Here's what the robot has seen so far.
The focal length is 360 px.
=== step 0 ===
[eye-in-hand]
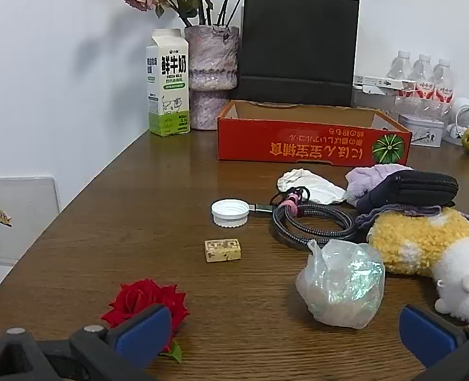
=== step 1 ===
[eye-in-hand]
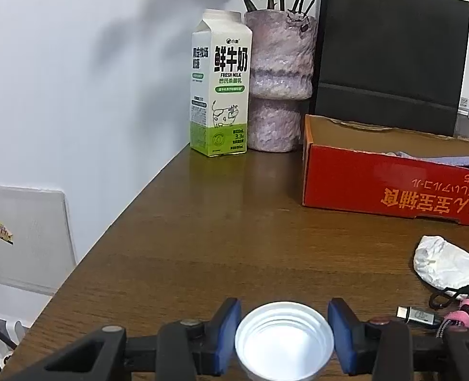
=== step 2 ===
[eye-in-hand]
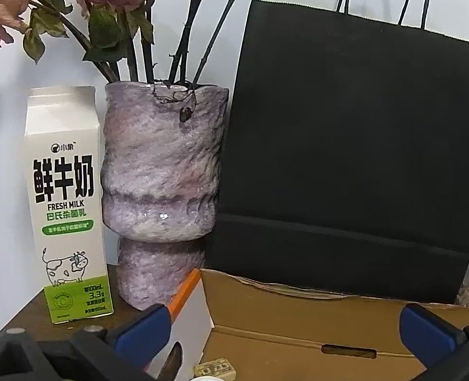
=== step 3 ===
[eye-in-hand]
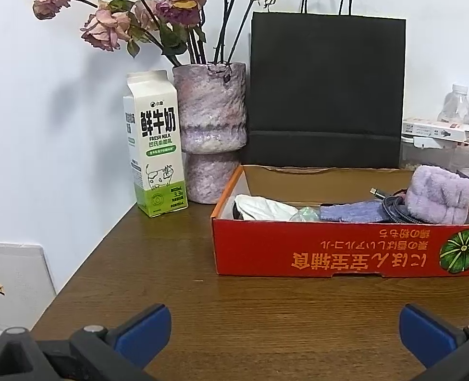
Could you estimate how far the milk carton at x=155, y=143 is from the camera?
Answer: 552 mm
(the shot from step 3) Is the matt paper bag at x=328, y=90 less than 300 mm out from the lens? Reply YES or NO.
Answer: NO
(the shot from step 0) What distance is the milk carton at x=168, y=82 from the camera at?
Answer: 726 mm
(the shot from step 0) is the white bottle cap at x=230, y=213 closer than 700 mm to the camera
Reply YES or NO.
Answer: YES
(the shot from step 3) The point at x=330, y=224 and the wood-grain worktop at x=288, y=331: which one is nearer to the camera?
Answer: The wood-grain worktop at x=288, y=331
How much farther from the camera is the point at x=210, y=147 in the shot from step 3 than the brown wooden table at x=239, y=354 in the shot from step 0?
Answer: 359 mm
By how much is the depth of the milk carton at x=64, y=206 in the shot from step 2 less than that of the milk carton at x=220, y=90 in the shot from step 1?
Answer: 224 mm
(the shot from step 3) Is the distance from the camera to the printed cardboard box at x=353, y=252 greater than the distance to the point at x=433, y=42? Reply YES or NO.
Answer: NO
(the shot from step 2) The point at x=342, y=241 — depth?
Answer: 315 mm
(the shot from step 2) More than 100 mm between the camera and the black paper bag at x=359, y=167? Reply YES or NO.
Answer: YES
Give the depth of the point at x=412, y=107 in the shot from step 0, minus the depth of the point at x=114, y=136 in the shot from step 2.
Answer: 503 mm
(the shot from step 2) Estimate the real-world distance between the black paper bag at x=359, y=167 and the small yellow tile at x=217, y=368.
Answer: 215 mm
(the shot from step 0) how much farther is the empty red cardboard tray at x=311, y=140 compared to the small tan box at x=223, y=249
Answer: 249 mm
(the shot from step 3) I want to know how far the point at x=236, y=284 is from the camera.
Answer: 384 mm
